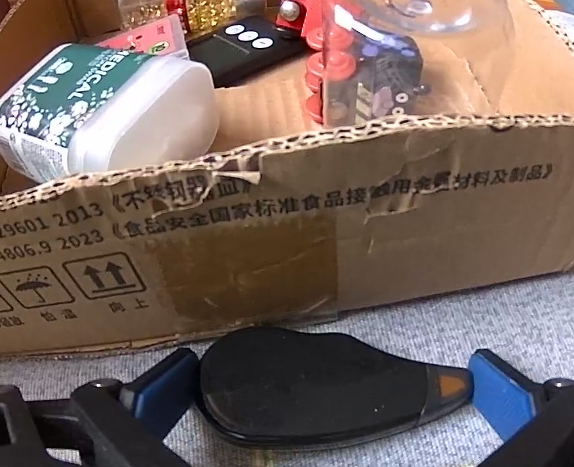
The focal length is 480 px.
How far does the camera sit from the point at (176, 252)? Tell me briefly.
About 12 cm from the camera.
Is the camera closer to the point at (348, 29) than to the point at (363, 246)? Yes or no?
yes
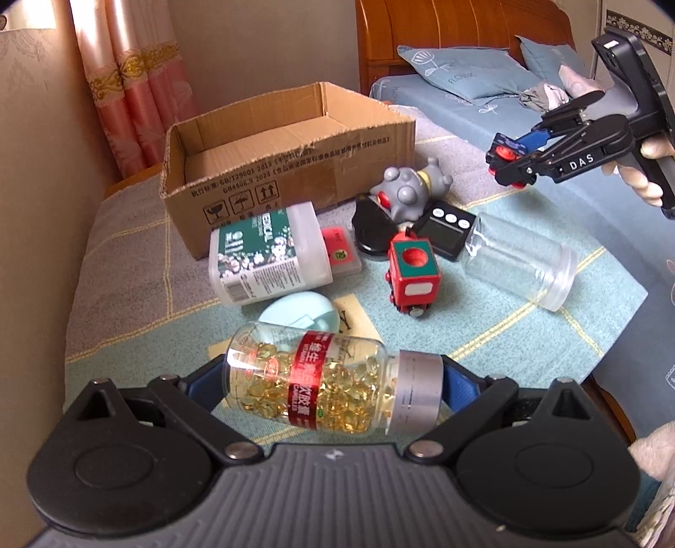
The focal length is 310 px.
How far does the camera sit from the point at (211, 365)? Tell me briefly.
About 12 cm from the camera.
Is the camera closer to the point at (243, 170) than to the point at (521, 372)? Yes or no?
no
